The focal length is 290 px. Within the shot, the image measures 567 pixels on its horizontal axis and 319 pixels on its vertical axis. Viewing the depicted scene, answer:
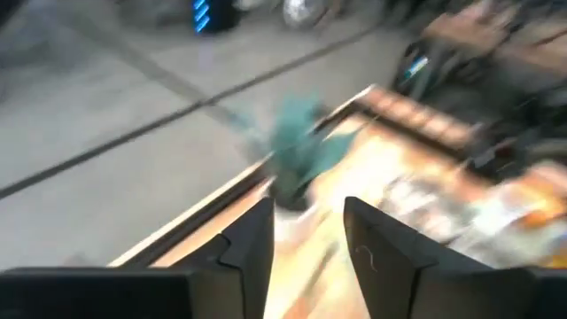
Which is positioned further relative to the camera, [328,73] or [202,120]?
[328,73]

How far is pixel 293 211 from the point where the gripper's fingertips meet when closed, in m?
0.301

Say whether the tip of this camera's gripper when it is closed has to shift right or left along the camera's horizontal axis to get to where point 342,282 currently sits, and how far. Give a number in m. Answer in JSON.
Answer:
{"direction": "right", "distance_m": 0.075}

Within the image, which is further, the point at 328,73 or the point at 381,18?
the point at 381,18

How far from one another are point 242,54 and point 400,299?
2.859 m

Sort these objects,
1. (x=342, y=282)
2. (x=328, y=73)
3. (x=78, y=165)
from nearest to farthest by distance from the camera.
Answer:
(x=342, y=282) → (x=78, y=165) → (x=328, y=73)

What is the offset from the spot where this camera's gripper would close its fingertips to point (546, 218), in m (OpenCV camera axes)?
(0.323, 0.053, 0.253)

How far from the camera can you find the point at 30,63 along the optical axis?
2194mm

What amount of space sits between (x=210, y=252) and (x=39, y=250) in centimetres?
152.5

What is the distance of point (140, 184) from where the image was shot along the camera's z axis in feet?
4.853

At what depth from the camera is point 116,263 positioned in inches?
16.85

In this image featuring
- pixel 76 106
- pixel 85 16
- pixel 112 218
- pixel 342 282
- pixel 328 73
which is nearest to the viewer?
pixel 342 282

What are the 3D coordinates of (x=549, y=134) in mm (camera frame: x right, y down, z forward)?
(437, -46, 469)

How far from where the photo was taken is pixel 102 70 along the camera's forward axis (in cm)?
223.9

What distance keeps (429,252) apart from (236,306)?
0.143 feet

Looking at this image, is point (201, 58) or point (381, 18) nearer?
point (201, 58)

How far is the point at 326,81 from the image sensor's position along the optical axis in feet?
7.935

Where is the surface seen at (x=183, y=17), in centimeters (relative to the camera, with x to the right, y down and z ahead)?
(-112.4, -160.2, 314.9)

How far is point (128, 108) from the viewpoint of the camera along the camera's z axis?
1.927 m

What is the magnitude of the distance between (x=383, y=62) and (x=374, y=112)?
2.473m

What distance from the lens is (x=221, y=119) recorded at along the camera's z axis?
1.984 m

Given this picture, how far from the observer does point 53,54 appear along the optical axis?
2336mm

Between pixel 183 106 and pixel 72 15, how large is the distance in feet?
6.613

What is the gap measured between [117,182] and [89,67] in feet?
4.418

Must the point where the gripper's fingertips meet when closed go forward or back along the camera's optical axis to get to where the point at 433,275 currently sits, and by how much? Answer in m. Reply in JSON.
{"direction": "back", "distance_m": 0.055}

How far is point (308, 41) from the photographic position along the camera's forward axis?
3.091 metres

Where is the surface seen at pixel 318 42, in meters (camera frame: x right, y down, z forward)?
(0.358, -1.300, 3.097)
